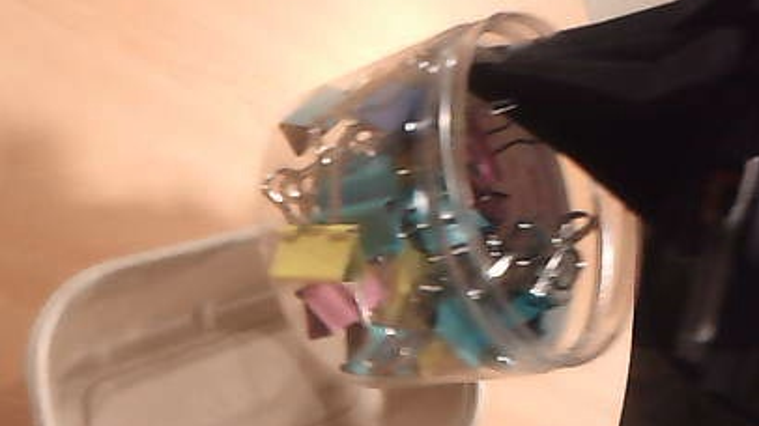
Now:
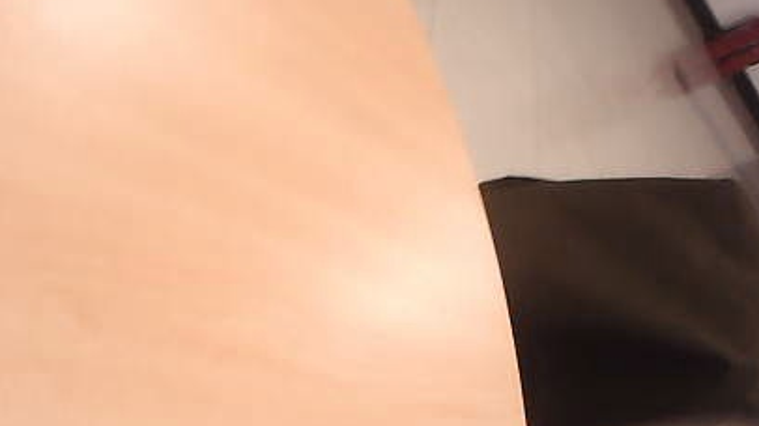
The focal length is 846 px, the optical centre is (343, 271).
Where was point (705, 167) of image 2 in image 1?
out of view
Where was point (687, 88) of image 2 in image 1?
out of view
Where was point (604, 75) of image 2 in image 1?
out of view
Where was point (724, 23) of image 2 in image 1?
out of view
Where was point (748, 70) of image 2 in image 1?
out of view
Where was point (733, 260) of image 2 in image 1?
out of view
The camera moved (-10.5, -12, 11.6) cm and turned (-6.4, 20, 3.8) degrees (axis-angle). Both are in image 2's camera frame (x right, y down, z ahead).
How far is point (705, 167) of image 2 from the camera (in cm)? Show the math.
Match in image 1: out of view, so can't triangulate
Depth ≈ 380.8 cm
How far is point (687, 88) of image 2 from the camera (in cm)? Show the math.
Match in image 1: out of view, so can't triangulate
Depth ≈ 395.1 cm
